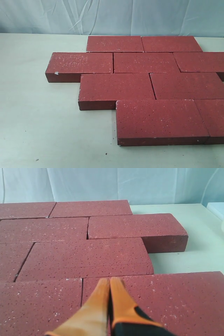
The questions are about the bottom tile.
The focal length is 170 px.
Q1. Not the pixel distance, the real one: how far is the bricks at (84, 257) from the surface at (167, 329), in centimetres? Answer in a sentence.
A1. The direct distance between the bricks at (84, 257) and the surface at (167, 329) works out to 18.8 cm.

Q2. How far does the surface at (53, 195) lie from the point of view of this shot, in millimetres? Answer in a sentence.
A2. From where the picture was taken, the surface at (53, 195) is about 664 mm away.

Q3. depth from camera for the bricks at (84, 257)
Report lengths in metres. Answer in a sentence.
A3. In this image, the depth of the bricks at (84, 257) is roughly 0.336 m.

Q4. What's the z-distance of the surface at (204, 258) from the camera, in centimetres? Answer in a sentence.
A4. From the lens, the surface at (204, 258) is about 40.5 cm away.

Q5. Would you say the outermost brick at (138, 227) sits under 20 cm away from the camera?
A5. Nope.

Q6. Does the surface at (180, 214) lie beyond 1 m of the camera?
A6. Nope.

